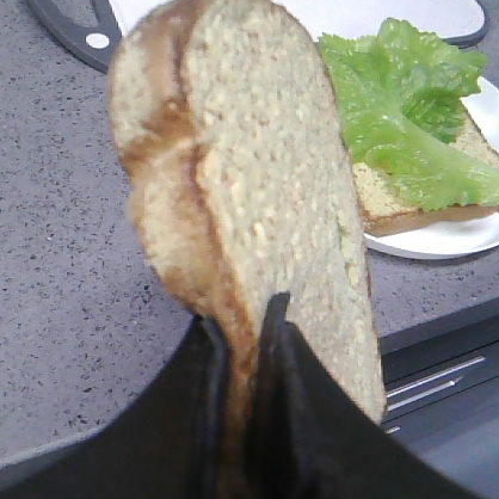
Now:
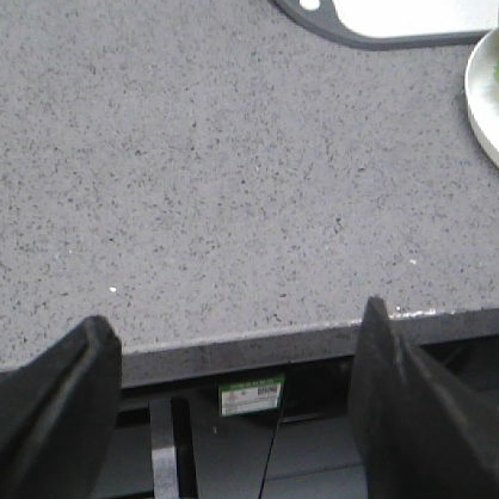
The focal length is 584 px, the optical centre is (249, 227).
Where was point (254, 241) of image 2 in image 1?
[50, 329]
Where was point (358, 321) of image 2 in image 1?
hidden
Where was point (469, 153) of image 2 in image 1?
hidden
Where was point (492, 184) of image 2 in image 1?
hidden
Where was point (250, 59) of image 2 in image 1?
[33, 108]
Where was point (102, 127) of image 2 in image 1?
out of view
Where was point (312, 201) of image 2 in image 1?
[115, 269]
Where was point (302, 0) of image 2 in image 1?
[89, 38]
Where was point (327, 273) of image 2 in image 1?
[137, 353]
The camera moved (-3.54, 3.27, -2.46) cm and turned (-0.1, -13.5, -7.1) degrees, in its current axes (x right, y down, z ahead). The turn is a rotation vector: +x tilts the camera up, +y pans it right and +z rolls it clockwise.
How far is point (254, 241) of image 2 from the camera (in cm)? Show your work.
Same point in image 1: (50, 329)
Lens distortion: small
With the camera's turn undone = (50, 329) rotated by (0.1, 13.5, 7.1) degrees = (184, 307)
Shift in x = 184 − 254 = -70 px
Pixels from centre = 184 − 249 = -65 px
Depth = (focal length × move right − pixels from centre × move ahead) / shift = (584 × (-3.54) − (-65) × (-2.46)) / (-70) = (-2067.36 − 159.9) / (-70) = -2227.26 / (-70) = 31.8 cm
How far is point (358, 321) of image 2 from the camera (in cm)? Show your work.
Same point in image 1: hidden, so can't triangulate
Depth by eye ≈ 29.9 cm
